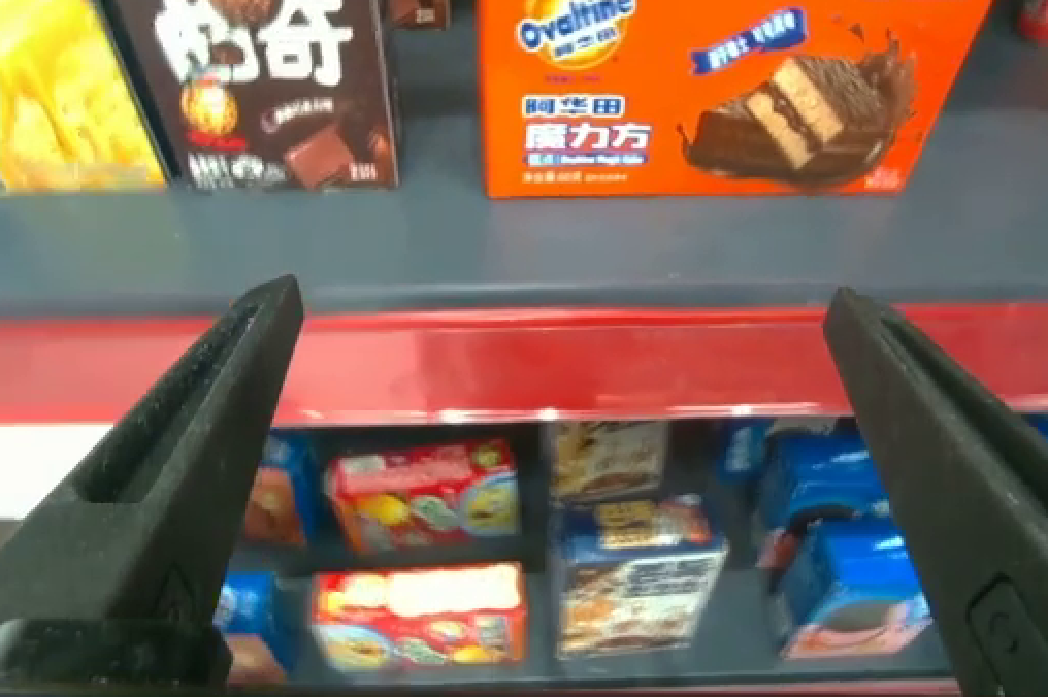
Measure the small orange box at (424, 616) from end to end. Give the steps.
Real size ≈ 14.9 cm
Endpoints: (312, 623), (524, 611)
Size in pixels = sqrt((524 - 312)^2 + (623 - 611)^2) = 212 px
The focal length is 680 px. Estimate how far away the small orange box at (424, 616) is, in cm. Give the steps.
Depth = focal length * real size / size in pixels = 680 * 14.9 / 212 = 47.8 cm
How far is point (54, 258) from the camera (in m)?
0.249
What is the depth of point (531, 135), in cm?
24.3
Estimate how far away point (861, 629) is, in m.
0.492
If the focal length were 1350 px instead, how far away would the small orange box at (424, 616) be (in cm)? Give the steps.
Depth = focal length * real size / size in pixels = 1350 * 14.9 / 212 = 94.9 cm
